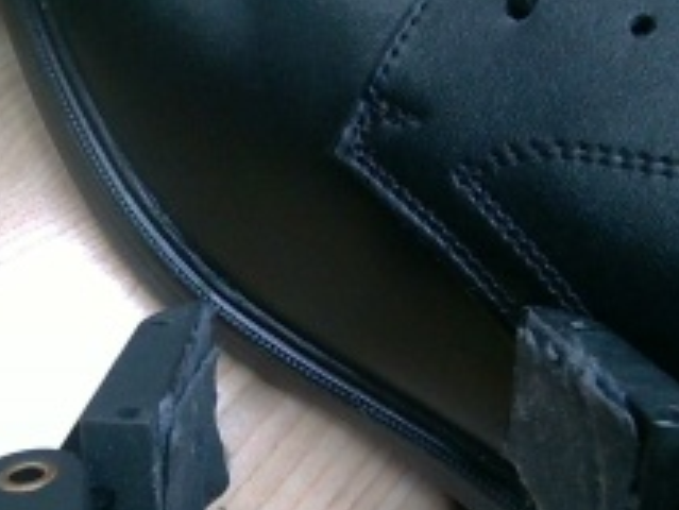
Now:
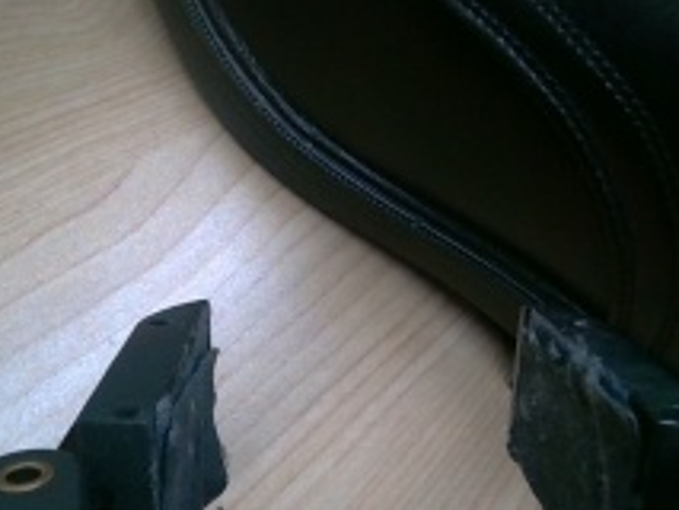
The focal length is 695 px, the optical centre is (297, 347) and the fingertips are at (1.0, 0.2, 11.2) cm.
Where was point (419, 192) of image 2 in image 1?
[356, 365]
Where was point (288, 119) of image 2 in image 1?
[209, 283]
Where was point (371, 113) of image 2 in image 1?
[300, 285]
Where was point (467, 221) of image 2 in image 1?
[407, 400]
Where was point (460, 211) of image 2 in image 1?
[400, 390]
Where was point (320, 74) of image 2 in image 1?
[241, 241]
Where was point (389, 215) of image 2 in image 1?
[326, 385]
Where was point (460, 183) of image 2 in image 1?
[399, 365]
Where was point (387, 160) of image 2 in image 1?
[320, 332]
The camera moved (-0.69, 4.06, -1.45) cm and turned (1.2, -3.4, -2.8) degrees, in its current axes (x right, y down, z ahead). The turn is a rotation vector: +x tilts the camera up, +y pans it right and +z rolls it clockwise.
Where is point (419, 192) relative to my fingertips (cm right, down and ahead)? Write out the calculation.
In image 1: (356, 365)
Lens distortion: small
Without the rotation = (356, 365) rotated by (-1.2, 3.4, 2.8) degrees = (397, 384)
Parallax in y = 384 - 192 = 192 px
Pixels from centre = 384 - 347 = 37 px
Depth = (focal length * move down - pixels from centre * move ahead) / parallax = (695 * 4.06 - 37 * (-1.45)) / 192 = (2821.7 - (-53.65)) / 192 = 2875.35 / 192 = 15.0 cm
Right of the camera = (x - centre x) * depth / focal length = (419 - 297) * 15.0 / 695 = 2.6 cm
Down from the camera = (y - centre y) * depth / focal length = (192 - 347) * 15.0 / 695 = -3.3 cm
From the fingertips = (right, down, depth) - fingertips = (2.6, -3.3, 15.0) - (1.0, 0.2, 11.2) = (1.6, -3.5, 3.8) cm
Between the fingers? no
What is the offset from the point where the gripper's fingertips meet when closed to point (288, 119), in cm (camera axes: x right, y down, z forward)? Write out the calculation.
In image 1: (209, 283)
Lens distortion: small
Without the rotation = (209, 283) rotated by (-1.2, 3.4, 2.8) degrees = (254, 295)
Parallax in y = 295 - 119 = 176 px
Pixels from centre = 295 - 347 = -52 px
Depth = (focal length * move down - pixels from centre * move ahead) / parallax = (695 * 4.06 - (-52) * (-1.45)) / 176 = (2821.7 - 75.4) / 176 = 2746.3 / 176 = 15.6 cm
Right of the camera = (x - centre x) * depth / focal length = (288 - 297) * 15.6 / 695 = -0.2 cm
Down from the camera = (y - centre y) * depth / focal length = (119 - 347) * 15.6 / 695 = -5.1 cm
From the fingertips = (right, down, depth) - fingertips = (-0.2, -5.1, 15.6) - (1.0, 0.2, 11.2) = (-1.2, -5.3, 4.4) cm
Between the fingers? no
